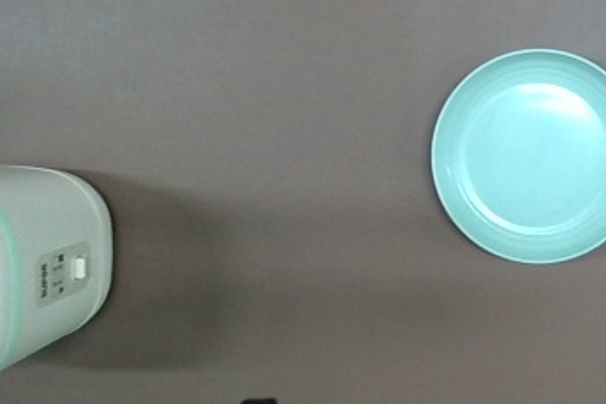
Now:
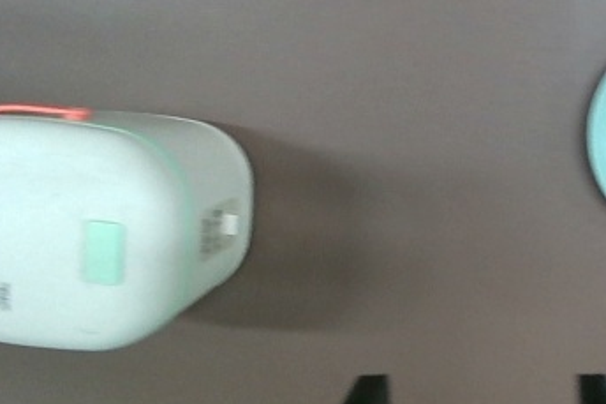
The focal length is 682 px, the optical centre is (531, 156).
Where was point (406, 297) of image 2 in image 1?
[269, 330]
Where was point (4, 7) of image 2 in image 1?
out of view
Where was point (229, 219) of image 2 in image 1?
[77, 263]
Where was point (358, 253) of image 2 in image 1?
[220, 289]
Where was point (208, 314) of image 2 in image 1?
[71, 358]
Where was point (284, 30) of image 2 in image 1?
[137, 78]
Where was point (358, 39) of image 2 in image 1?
[209, 83]
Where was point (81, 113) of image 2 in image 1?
out of view
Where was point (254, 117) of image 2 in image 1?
[112, 162]
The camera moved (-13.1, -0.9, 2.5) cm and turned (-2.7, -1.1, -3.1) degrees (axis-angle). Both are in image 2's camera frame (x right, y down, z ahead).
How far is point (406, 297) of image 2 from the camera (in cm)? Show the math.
In image 1: (269, 330)
Lens distortion: small
With the camera's turn undone = (269, 330) rotated by (2.7, 1.1, 3.1) degrees = (279, 281)
Parallax in x = 279 - 406 = -127 px
Pixels from centre = 279 - 531 = -252 px
Depth = (focal length × move right - pixels from centre × move ahead) / parallax = (682 × (-13.1) - (-252) × 2.5) / (-127) = (-8934.2 - (-630)) / (-127) = -8304.2 / (-127) = 65.4 cm
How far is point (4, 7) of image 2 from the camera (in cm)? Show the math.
In image 1: out of view, so can't triangulate
Depth by eye ≈ 62.0 cm
